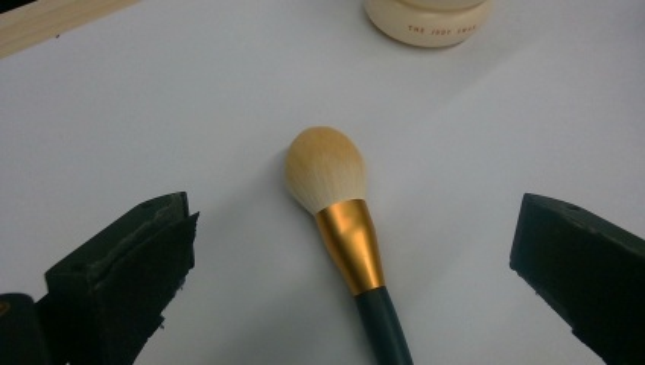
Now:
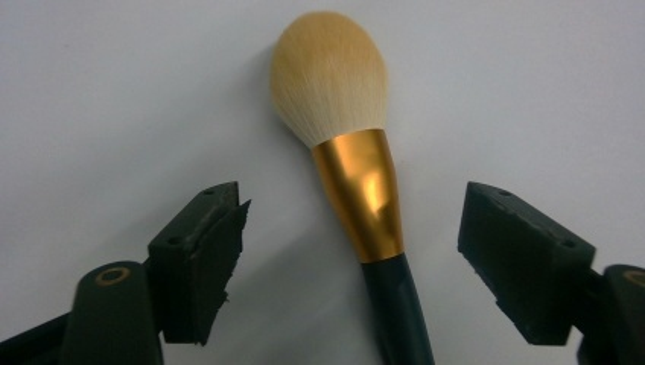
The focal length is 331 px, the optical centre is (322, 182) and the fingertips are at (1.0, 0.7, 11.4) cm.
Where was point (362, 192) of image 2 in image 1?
[351, 242]
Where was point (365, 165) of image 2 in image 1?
[353, 222]
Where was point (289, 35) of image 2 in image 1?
[297, 142]
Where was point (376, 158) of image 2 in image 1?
[360, 219]
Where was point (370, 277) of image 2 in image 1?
[361, 306]
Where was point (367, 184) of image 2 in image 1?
[355, 236]
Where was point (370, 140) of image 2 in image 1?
[355, 206]
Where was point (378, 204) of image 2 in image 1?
[364, 250]
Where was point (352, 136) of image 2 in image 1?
[342, 203]
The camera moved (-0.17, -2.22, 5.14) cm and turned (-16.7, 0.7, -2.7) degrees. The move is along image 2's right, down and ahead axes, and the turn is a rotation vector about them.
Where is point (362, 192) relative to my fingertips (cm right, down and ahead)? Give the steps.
In image 1: (351, 242)
Lens distortion: small
Without the rotation = (351, 242) rotated by (16.7, -0.7, 2.7) degrees = (346, 146)
Shift in y = 146 - 192 = -46 px
Pixels from centre = 146 - 182 = -36 px
Depth = (focal length × move down - pixels from centre × move ahead) / shift = (331 × (-2.22) - (-36) × 5.14) / (-46) = (-734.82 - (-185.04)) / (-46) = -549.78 / (-46) = 12.0 cm
Right of the camera = (x - centre x) × depth / focal length = (362 - 322) × 12.0 / 331 = 1.5 cm
Down from the camera = (y - centre y) × depth / focal length = (192 - 182) × 12.0 / 331 = 0.4 cm
From the fingertips = (right, down, depth) - fingertips = (1.5, 0.4, 12.0) - (1.0, 0.7, 11.4) = (0.5, -0.3, 0.6) cm
Would the fingertips close on that exact spot? maybe
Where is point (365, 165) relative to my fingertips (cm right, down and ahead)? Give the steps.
In image 1: (353, 222)
Lens distortion: small
Without the rotation = (353, 222) rotated by (16.7, -0.7, 2.7) degrees = (349, 126)
Shift in y = 126 - 165 = -39 px
Pixels from centre = 126 - 182 = -56 px
Depth = (focal length × move down - pixels from centre × move ahead) / shift = (331 × (-2.22) - (-56) × 5.14) / (-39) = (-734.82 - (-287.84)) / (-39) = -446.98 / (-39) = 11.5 cm
Right of the camera = (x - centre x) × depth / focal length = (365 - 322) × 11.5 / 331 = 1.5 cm
Down from the camera = (y - centre y) × depth / focal length = (165 - 182) × 11.5 / 331 = -0.6 cm
From the fingertips = (right, down, depth) - fingertips = (1.5, -0.6, 11.5) - (1.0, 0.7, 11.4) = (0.5, -1.3, 0.1) cm
Would the fingertips close on that exact spot? maybe
